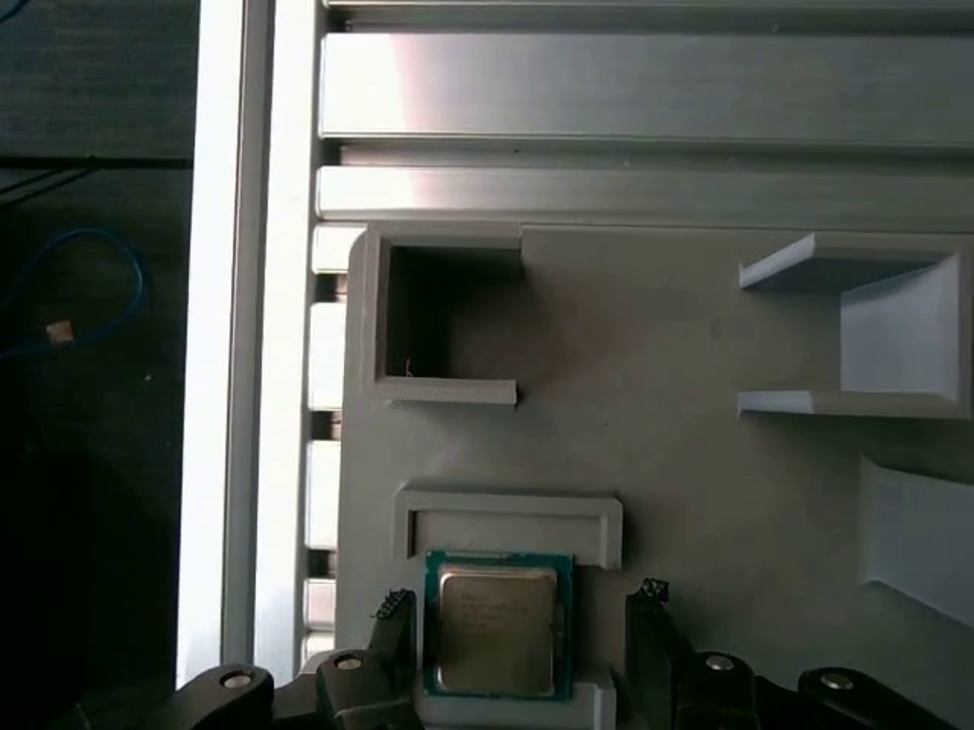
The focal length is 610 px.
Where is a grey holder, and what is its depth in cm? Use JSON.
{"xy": [904, 297], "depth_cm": 13.7}
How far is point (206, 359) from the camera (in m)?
0.18
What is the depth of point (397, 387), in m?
0.13
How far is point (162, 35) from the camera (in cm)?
107.4
